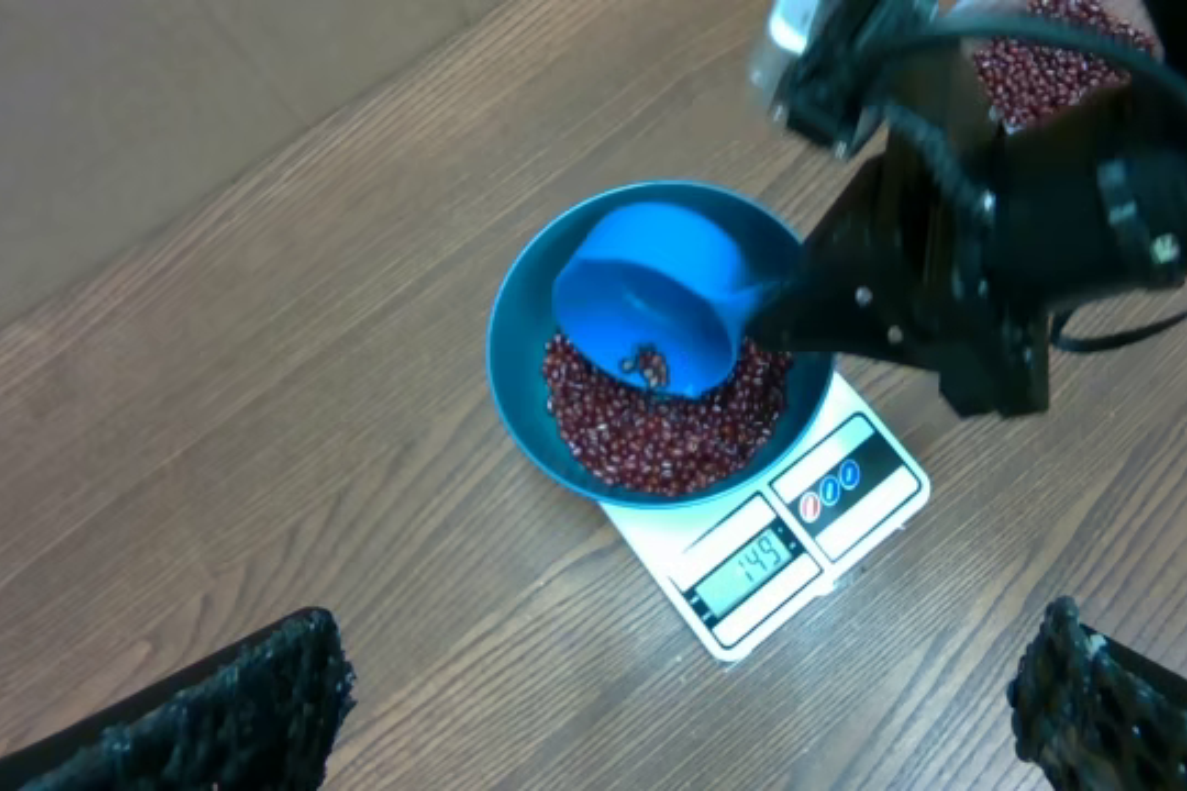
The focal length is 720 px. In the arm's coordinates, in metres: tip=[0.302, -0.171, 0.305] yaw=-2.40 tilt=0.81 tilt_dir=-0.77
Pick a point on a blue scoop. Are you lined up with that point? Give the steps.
Blue scoop: pixel (656, 288)
Going straight down, the gripper lands at: (723, 657)
Offset right in the image: about -0.025 m
Offset up in the image: about 0.143 m
Image right, in the arm's axes = (cos(yaw), sin(yaw)) = (cos(-2.40), sin(-2.40)) = (-0.737, -0.675)
Image up, in the arm's axes = (-sin(yaw), cos(yaw)) = (0.675, -0.737)
Move = offset right * image right + offset up * image up = -0.025 * (-0.737, -0.675) + 0.143 * (0.675, -0.737) = (0.115, -0.089) m
Goal = tip + move = (0.302, -0.171) + (0.115, -0.089) = (0.417, -0.260) m
Length of the move = sqrt(0.115^2 + (-0.089)^2) = 0.145 m
Lined up (within 0.02 m)? 0.145 >= 0.02, so no
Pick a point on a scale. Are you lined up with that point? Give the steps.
Scale: pixel (748, 552)
Going straight down, the gripper lands at: (723, 657)
Offset right in the image: about 0.015 m
Offset up in the image: about 0.054 m
Image right, in the arm's axes = (cos(yaw), sin(yaw)) = (cos(-2.40), sin(-2.40)) = (-0.737, -0.675)
Image up, in the arm's axes = (-sin(yaw), cos(yaw)) = (0.675, -0.737)
Move = offset right * image right + offset up * image up = 0.015 * (-0.737, -0.675) + 0.054 * (0.675, -0.737) = (0.025, -0.050) m
Goal = tip + move = (0.302, -0.171) + (0.025, -0.050) = (0.327, -0.221) m
Length of the move = sqrt(0.025^2 + (-0.050)^2) = 0.056 m
Lined up (within 0.02 m)? 0.056 >= 0.02, so no
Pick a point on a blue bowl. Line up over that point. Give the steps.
Blue bowl: pixel (524, 321)
Going straight down, the gripper lands at: (723, 657)
Offset right in the image: about -0.100 m
Offset up in the image: about 0.162 m
Image right, in the arm's axes = (cos(yaw), sin(yaw)) = (cos(-2.40), sin(-2.40)) = (-0.737, -0.675)
Image up, in the arm's axes = (-sin(yaw), cos(yaw)) = (0.675, -0.737)
Move = offset right * image right + offset up * image up = -0.100 * (-0.737, -0.675) + 0.162 * (0.675, -0.737) = (0.183, -0.052) m
Goal = tip + move = (0.302, -0.171) + (0.183, -0.052) = (0.485, -0.223) m
Length of the move = sqrt(0.183^2 + (-0.052)^2) = 0.190 m
Lined up already (within 0.02 m)? 0.190 >= 0.02, so no
